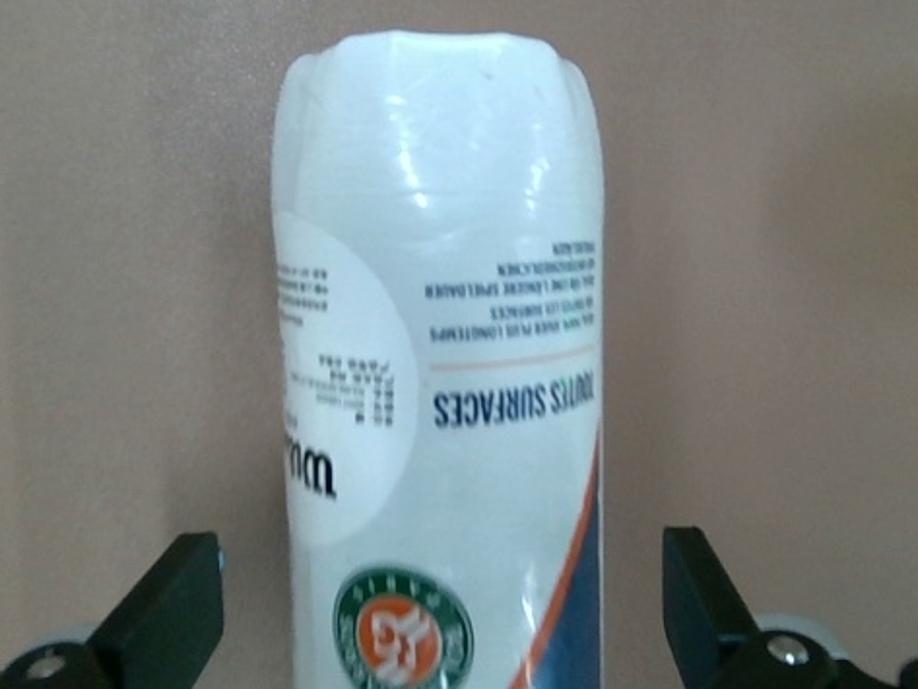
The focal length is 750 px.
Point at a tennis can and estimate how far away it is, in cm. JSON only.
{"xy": [439, 383], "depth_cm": 14.1}
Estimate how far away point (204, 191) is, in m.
0.200
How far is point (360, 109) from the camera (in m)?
0.143
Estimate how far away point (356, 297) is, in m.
0.143
